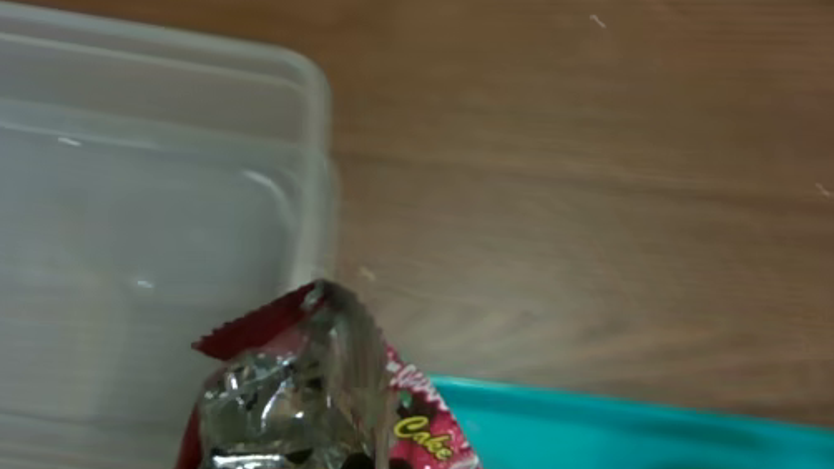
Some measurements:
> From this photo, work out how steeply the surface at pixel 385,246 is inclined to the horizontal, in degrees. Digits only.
0
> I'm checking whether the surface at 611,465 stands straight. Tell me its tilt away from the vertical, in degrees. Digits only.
89
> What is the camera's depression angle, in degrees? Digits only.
72
